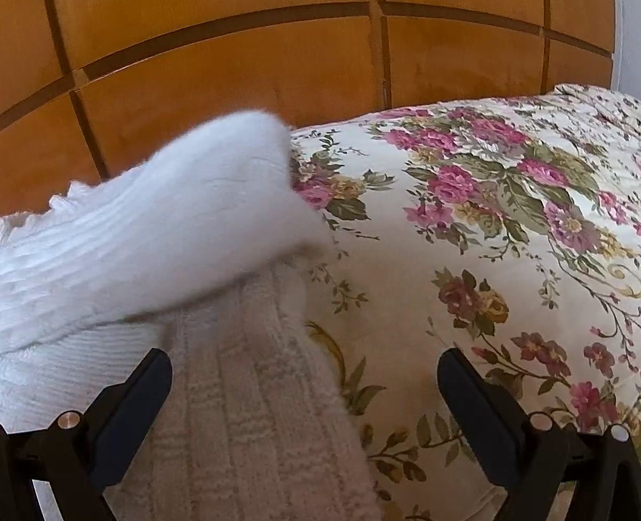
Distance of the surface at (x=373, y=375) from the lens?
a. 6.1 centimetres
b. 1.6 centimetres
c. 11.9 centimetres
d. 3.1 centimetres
c
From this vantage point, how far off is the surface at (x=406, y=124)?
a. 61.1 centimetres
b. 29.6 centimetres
b
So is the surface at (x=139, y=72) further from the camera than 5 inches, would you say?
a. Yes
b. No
a
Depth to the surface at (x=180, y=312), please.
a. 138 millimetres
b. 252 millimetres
a
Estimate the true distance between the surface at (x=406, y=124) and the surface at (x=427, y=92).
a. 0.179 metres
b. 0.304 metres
a
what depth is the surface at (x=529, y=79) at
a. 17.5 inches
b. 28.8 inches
a
